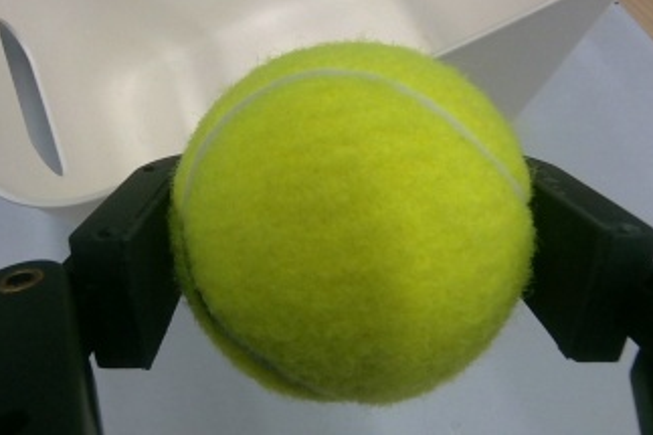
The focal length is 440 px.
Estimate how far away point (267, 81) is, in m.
0.076
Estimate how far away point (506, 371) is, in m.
0.235
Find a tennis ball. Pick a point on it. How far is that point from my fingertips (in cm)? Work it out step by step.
Where the fingertips would meet: at (345, 217), depth ≈ 11.2 cm
Tennis ball: at (352, 217), depth ≈ 6.8 cm
Forward = object depth - fingertip depth = 6.8 - 11.2 = -4.4 cm
Right of the fingertips ≈ -0.2 cm
Down from the fingertips ≈ -0.3 cm
Distance = √(forward² + right² + down²) = √((-4.4)² + (-0.2)² + (-0.3)²) = 4.4 cm
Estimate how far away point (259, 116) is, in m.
0.073
